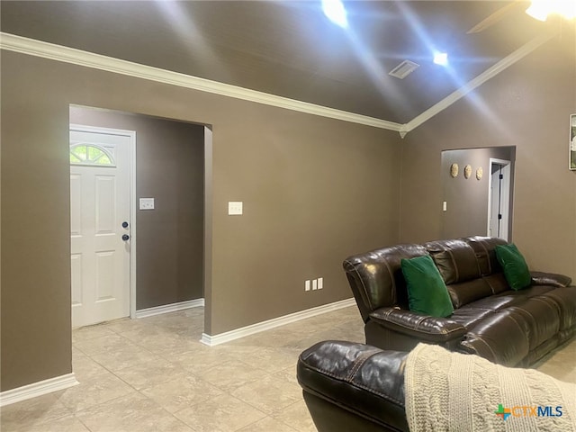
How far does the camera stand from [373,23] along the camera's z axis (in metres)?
3.43

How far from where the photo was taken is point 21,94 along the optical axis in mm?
2564

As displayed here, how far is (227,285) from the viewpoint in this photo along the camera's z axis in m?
3.76

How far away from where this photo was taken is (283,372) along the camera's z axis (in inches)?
122

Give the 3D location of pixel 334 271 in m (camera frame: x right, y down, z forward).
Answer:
(0.56, 0.67, 4.87)

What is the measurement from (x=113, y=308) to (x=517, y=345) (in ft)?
12.3

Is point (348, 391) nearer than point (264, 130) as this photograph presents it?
Yes

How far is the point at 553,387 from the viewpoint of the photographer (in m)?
0.78

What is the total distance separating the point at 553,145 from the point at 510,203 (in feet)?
8.71

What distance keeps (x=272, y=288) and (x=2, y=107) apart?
2717 mm

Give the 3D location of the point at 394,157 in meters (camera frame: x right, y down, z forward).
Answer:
(1.49, -0.81, 5.63)

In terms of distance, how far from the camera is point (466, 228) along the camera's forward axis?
6.17 meters

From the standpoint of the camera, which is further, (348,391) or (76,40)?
(76,40)

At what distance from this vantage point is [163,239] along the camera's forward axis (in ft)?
15.0

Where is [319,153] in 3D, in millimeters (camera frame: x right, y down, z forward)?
(364, -713, 4586)

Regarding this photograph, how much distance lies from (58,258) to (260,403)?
5.49ft

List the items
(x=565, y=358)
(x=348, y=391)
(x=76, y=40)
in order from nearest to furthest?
(x=348, y=391) → (x=76, y=40) → (x=565, y=358)

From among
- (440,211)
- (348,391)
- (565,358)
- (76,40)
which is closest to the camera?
(348,391)

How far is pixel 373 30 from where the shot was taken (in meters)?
3.53

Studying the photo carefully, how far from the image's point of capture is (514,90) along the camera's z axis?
462cm

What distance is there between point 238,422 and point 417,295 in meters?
1.41

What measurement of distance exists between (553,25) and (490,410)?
16.0 ft

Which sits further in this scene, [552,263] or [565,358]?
[552,263]
